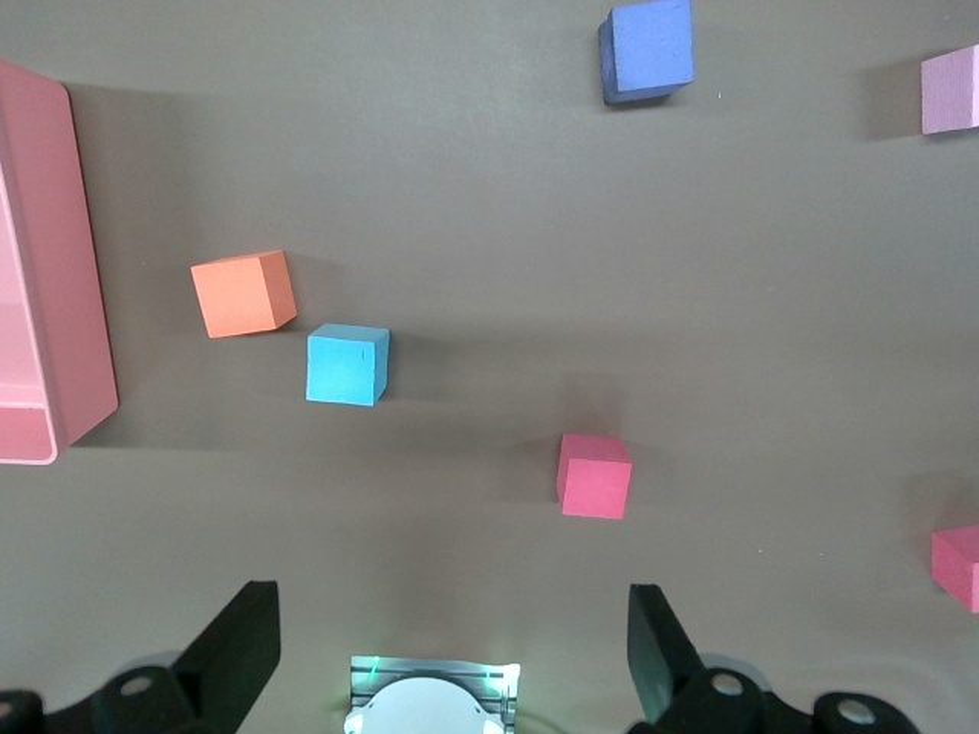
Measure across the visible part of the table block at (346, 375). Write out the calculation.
True size ≈ 6.9 cm
Edge pixels: (344, 403), (350, 326)
Apparent size = sqrt((350 - 344)^2 + (403 - 326)^2) = 77 px
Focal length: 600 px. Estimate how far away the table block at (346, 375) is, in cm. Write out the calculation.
Distance = focal length * true size / apparent size = 600 * 6.9 / 77 = 53.8 cm
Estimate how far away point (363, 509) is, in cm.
63.0
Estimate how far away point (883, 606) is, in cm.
66.7
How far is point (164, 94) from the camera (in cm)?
51.0
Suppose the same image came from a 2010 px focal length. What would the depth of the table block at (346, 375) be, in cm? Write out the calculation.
Distance = focal length * true size / apparent size = 2010 * 6.9 / 77 = 180.1 cm
